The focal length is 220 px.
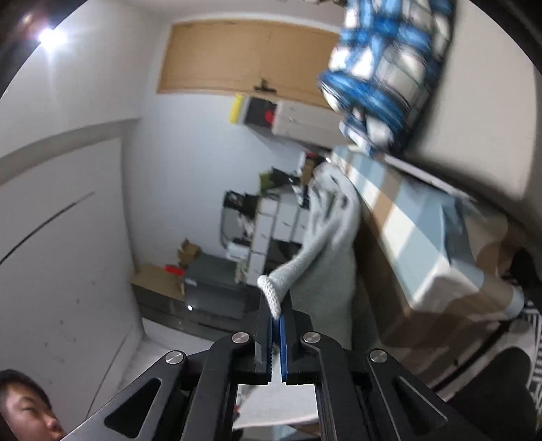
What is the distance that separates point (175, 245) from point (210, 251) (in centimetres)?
48.2

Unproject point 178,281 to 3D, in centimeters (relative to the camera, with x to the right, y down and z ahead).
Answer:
(-119.5, 77.1, 252.9)

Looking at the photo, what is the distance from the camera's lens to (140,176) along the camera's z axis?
218.1 cm

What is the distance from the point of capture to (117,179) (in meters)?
2.06

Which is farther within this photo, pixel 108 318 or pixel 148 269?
pixel 148 269

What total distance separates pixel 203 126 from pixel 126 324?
290.0cm

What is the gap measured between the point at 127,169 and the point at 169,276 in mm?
1487

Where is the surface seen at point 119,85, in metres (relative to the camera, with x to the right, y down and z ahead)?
(-1.462, -1.344, 1.396)

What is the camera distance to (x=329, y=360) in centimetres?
6.1

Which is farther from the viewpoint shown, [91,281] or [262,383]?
[91,281]

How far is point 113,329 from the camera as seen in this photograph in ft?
6.86

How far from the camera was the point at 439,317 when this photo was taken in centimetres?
15.2

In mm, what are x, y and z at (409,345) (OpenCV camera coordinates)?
(154, 135, 172)

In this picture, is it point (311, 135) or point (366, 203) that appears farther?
point (311, 135)

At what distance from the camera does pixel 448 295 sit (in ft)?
0.47

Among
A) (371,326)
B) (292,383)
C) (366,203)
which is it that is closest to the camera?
(292,383)

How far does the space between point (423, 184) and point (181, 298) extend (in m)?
2.70

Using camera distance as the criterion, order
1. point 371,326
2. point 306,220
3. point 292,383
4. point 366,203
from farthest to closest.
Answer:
point 306,220
point 366,203
point 371,326
point 292,383

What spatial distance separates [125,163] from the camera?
213.0 centimetres

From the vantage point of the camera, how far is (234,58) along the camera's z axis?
157.6 cm

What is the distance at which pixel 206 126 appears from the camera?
6.264ft

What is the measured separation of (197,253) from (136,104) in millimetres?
1899

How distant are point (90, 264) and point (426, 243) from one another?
269.8 cm
